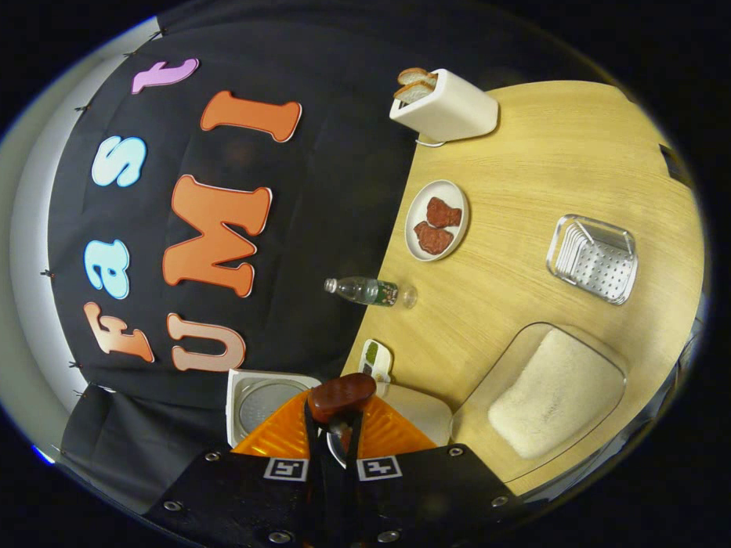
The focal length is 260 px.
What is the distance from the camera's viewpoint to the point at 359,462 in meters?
0.06

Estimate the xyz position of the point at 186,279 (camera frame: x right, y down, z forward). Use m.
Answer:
(-0.551, 0.019, 0.641)

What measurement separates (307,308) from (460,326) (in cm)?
52.6

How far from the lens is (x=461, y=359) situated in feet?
1.44

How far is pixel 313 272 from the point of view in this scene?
0.78 metres

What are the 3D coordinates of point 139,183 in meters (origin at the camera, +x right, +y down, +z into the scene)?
(-0.658, -0.321, 0.476)

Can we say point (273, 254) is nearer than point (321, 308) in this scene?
Yes

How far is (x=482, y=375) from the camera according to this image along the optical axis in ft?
1.24

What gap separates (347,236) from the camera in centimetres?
77.6

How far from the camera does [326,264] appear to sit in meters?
0.79

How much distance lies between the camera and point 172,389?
0.74 m

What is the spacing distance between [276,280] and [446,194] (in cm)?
56.2

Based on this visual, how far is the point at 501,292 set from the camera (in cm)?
38.8

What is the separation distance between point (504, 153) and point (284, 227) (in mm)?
614

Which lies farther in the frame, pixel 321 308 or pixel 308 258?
pixel 321 308

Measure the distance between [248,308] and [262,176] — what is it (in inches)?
18.58

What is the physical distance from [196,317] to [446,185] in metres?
0.86

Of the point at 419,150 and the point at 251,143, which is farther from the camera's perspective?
the point at 419,150

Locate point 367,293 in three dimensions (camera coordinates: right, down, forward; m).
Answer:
(0.004, 0.048, 0.558)

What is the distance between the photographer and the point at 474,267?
17.95 inches

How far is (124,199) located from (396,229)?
0.88 meters
